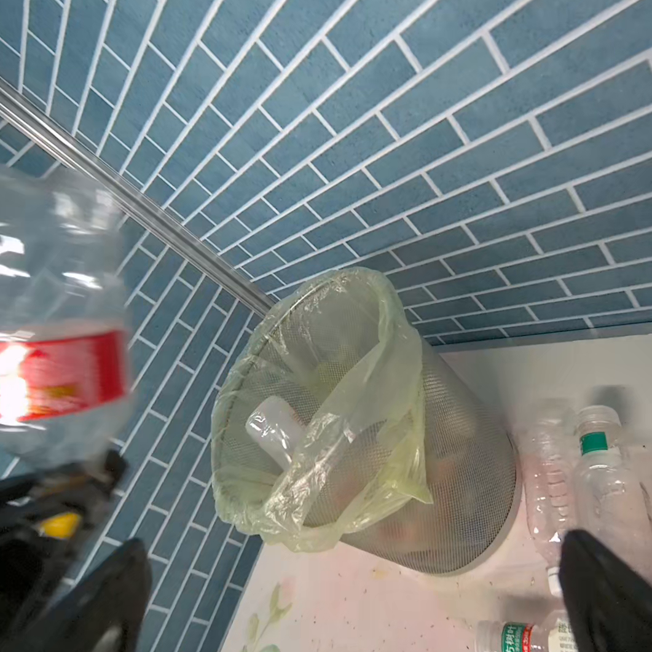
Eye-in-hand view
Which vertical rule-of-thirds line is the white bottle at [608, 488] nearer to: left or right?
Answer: right
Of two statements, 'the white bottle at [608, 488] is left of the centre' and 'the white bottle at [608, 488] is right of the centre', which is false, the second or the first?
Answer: the first
